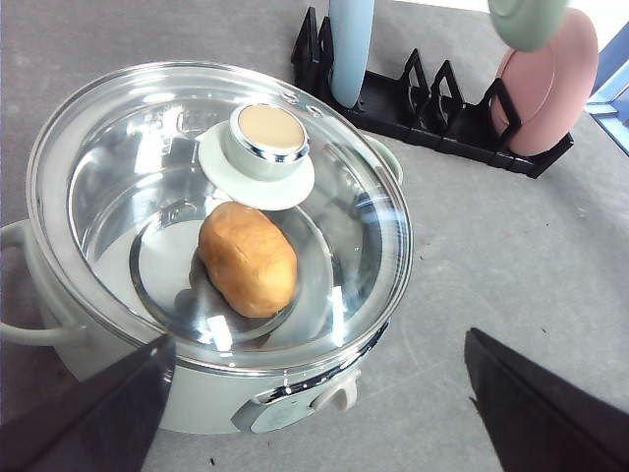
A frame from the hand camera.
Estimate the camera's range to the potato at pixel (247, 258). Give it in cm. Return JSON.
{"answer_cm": 31.1}
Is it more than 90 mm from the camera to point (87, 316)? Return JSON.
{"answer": true}
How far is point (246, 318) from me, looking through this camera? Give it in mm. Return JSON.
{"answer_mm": 353}
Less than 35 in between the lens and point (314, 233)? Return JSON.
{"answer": true}
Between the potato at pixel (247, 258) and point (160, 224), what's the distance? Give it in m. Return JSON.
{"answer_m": 0.102}
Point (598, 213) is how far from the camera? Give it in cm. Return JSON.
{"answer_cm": 72.9}
